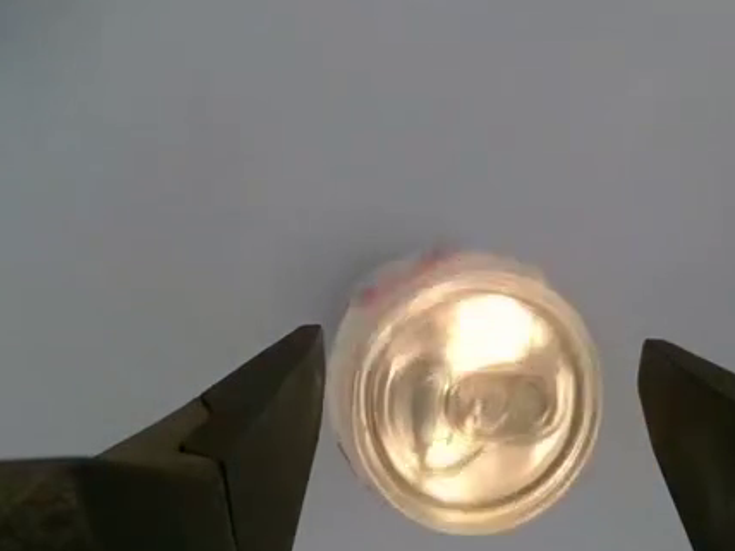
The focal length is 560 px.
### The spot at pixel column 358, row 105 — depth, in metres? Just the number.
0.234

### Depth of the spot at pixel column 675, row 302 from the viewer, in metres? Just the number.
0.237

### What's the distance from my viewpoint to the spot at pixel column 469, row 110, in metres? Just the number.
0.235

### Tell me how far into the scene the spot at pixel column 304, row 308 sits, measured from the camera. (in metres) Just the number.
0.234

